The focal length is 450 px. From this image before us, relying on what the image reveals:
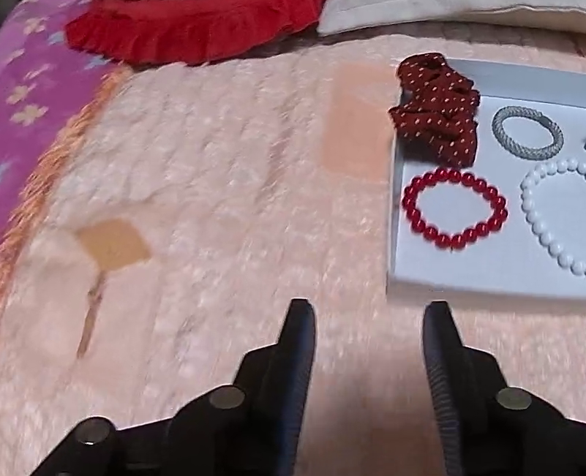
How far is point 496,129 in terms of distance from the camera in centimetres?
30.8

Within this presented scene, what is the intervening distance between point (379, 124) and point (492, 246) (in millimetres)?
132

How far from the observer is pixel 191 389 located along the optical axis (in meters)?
0.232

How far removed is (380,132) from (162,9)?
0.873ft

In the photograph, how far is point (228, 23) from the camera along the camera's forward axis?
0.393 metres

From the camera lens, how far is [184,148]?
0.348m

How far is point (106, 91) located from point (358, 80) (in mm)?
260

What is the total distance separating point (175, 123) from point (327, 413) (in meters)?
0.269

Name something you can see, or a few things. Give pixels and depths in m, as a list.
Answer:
- pink quilted bedspread (240, 197): 0.308 m

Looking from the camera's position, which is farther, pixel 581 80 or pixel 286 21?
pixel 286 21

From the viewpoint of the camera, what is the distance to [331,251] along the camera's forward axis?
0.272 m

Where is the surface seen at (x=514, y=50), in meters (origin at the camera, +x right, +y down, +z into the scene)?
(0.213, -0.185, 0.375)

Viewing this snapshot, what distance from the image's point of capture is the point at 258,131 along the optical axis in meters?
0.346

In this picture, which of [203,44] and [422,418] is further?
[203,44]

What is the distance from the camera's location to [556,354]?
208 millimetres

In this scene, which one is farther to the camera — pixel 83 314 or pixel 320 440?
pixel 83 314

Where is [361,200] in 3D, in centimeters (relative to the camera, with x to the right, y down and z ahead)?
(4.5, -2.4, 29.0)

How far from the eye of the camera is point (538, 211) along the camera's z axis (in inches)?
10.36
